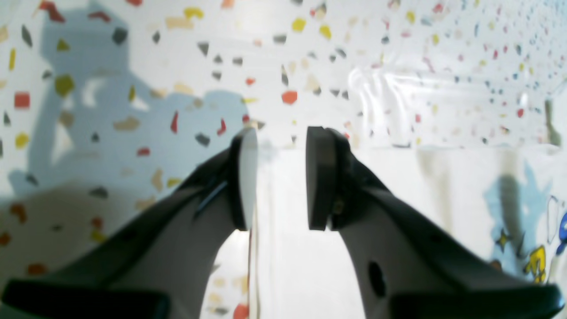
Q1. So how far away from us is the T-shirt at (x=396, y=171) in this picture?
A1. Roughly 22.8 centimetres.

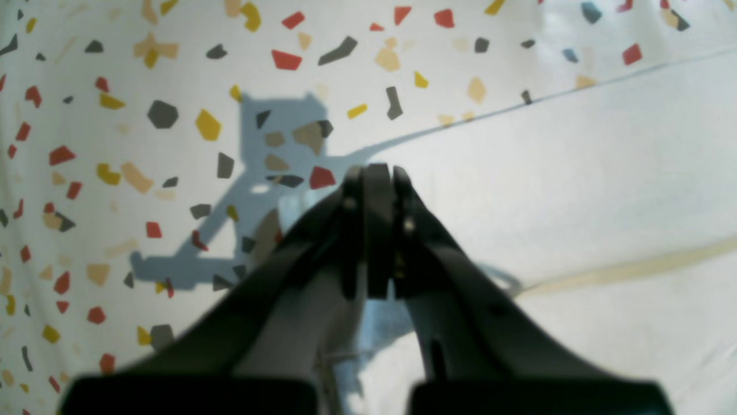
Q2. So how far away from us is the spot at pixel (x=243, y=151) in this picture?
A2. Roughly 14.8 centimetres.

